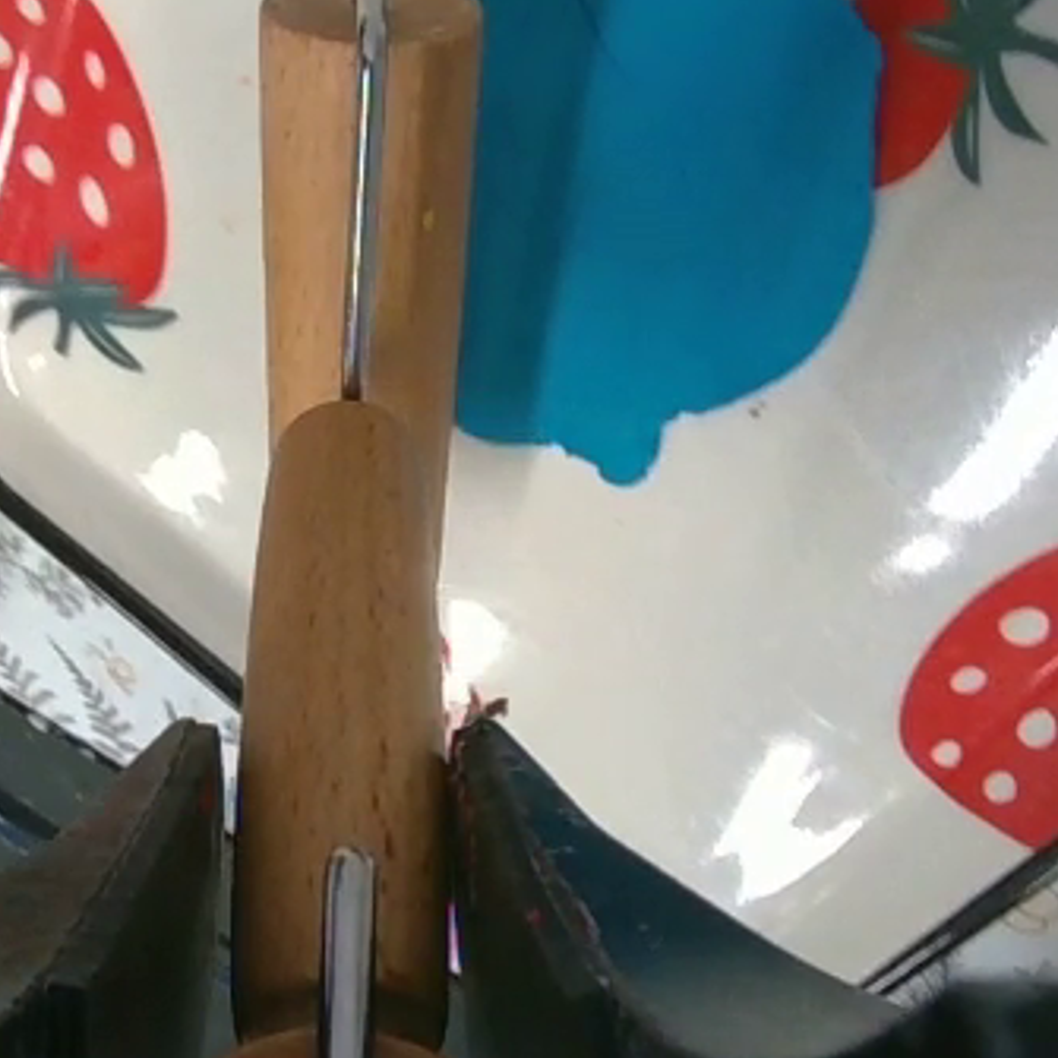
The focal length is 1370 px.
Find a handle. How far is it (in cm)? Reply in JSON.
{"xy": [345, 649], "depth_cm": 15.4}
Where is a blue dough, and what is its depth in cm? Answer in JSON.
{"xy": [680, 55], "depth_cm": 21.0}
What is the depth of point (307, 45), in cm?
18.1
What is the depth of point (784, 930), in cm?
28.8
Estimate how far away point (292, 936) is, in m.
0.125
